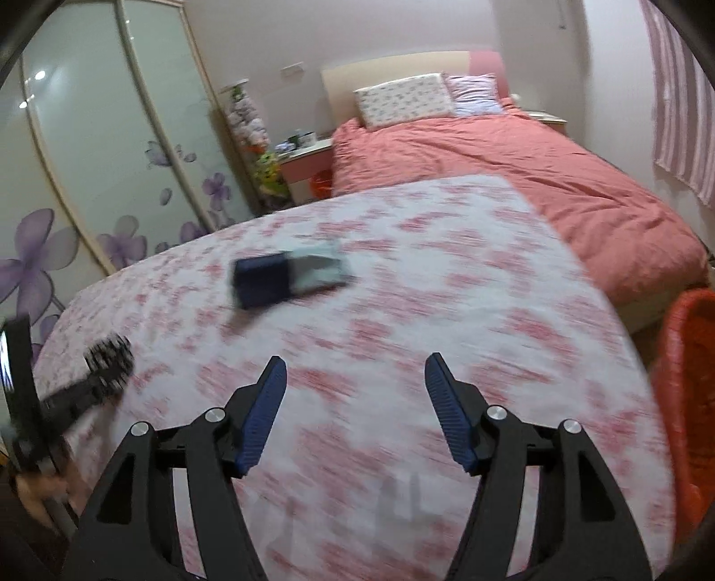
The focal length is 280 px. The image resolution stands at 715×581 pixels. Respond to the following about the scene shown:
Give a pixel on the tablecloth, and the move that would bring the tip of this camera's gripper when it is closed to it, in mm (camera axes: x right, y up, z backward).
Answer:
[447, 268], offset (79, 56, -106)

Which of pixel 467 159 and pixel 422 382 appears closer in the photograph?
pixel 422 382

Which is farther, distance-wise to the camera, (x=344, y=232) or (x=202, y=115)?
(x=202, y=115)

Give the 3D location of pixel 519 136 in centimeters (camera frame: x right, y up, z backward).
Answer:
(92.6, 88.5, -118.8)

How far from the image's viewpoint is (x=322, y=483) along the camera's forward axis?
0.437 feet

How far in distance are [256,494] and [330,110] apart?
2304 mm

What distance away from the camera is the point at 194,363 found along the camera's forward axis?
0.734 ft

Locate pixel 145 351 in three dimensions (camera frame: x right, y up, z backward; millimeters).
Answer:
(-257, -74, -252)

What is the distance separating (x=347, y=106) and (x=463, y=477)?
220.7 cm

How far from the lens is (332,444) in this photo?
0.495ft

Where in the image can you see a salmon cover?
(536, 179)

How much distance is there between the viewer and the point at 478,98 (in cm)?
155.5

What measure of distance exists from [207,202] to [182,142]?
451mm

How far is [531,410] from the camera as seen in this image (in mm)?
132

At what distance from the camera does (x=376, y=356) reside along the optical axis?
0.191m

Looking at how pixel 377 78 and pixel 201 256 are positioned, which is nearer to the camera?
pixel 201 256

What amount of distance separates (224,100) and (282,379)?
93.79 inches

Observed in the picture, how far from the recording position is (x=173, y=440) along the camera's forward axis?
0.205 feet

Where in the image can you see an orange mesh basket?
(688, 380)

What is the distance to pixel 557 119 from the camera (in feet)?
5.093
